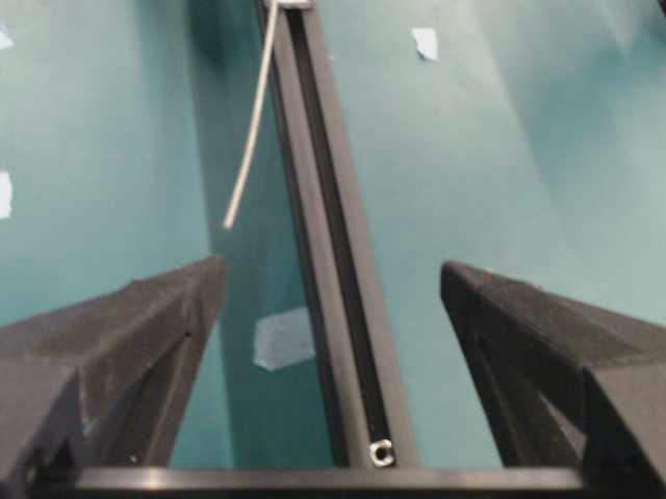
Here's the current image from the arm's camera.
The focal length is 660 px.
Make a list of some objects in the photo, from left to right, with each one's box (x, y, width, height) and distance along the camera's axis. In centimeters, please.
white tape piece: [254, 308, 61, 63], 22.9 cm
white tape piece: [412, 27, 26, 34], 30.3 cm

